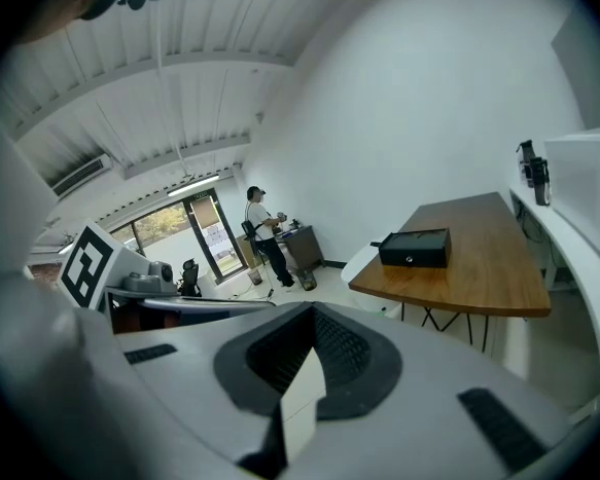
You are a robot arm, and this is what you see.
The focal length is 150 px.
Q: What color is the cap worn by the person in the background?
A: Black or very dark.
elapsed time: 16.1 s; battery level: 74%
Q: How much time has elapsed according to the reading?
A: The elapsed time is 16.1 s.
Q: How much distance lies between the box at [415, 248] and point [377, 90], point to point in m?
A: Approximately 1.25 m
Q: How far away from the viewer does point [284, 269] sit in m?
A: Approximately 2.28 m
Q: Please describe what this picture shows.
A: A wide-angle view of a white-walled room with a wooden table holding a black box, a person in a cap standing by a desk in the background, and part of a gray device in the foreground.
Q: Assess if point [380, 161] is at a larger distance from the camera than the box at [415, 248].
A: Yes
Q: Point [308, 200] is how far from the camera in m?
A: Approximately 2.14 m
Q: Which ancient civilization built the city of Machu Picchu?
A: Machu Picchu was built by the Inca civilization.
